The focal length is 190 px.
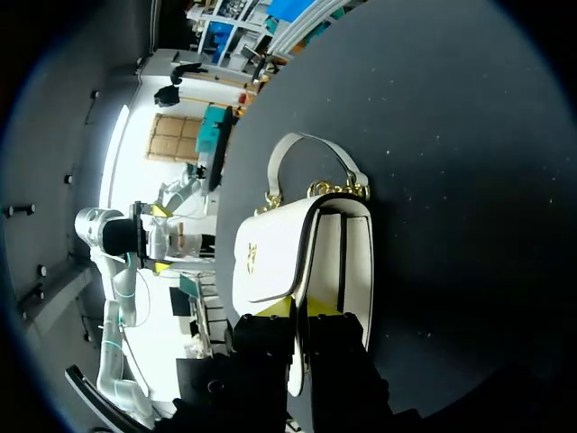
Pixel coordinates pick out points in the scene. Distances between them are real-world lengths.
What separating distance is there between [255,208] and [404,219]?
0.285 metres

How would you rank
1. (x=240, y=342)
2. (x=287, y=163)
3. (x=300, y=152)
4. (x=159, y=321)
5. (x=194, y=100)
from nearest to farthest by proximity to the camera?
(x=240, y=342), (x=300, y=152), (x=287, y=163), (x=194, y=100), (x=159, y=321)

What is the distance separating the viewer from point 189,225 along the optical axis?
271.8 cm

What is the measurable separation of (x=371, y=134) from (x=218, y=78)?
11.654 feet

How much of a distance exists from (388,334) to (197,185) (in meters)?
1.546

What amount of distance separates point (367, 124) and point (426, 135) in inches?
2.42

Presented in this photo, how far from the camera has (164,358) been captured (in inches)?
94.93

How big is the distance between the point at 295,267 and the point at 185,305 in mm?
3397

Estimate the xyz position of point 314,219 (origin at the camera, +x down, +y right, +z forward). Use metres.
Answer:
(-0.003, 0.009, 0.112)

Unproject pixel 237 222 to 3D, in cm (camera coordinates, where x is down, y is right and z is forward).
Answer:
(-0.5, -15.4, 45.9)

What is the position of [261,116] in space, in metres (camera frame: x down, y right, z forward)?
(-0.264, -0.094, 0.410)

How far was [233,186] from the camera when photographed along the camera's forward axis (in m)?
0.552

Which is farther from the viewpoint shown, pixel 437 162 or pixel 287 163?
pixel 287 163

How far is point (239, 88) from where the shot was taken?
2.680m

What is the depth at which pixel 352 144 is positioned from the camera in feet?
0.537

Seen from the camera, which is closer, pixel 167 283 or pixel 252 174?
pixel 252 174

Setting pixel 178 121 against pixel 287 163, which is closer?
pixel 287 163

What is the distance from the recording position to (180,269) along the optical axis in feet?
5.430

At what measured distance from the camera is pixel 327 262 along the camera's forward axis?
122 millimetres

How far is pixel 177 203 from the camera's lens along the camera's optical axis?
118.1cm

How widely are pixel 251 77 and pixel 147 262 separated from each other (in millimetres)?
3632

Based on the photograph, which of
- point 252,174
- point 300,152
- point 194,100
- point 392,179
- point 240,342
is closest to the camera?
point 240,342

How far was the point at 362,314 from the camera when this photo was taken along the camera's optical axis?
4.83 inches
